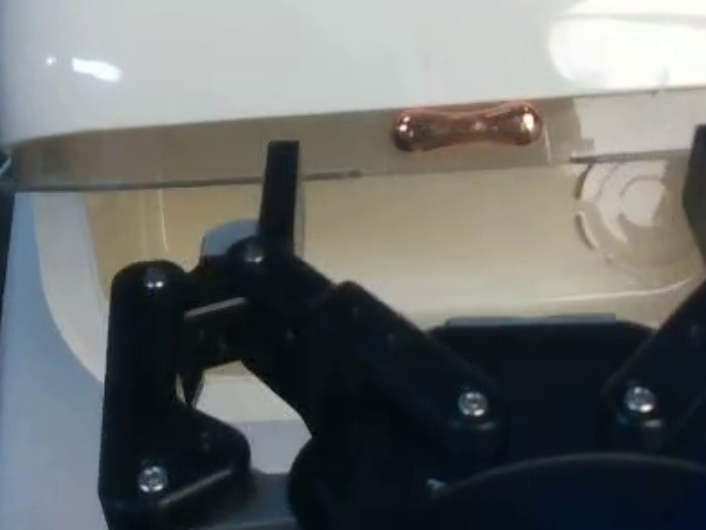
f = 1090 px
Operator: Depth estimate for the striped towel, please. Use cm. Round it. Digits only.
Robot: can't see any striped towel
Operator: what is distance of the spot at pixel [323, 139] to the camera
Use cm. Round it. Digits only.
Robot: 32
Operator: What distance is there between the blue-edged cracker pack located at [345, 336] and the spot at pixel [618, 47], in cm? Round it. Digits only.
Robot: blue-edged cracker pack not visible
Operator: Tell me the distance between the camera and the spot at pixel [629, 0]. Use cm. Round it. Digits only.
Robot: 32
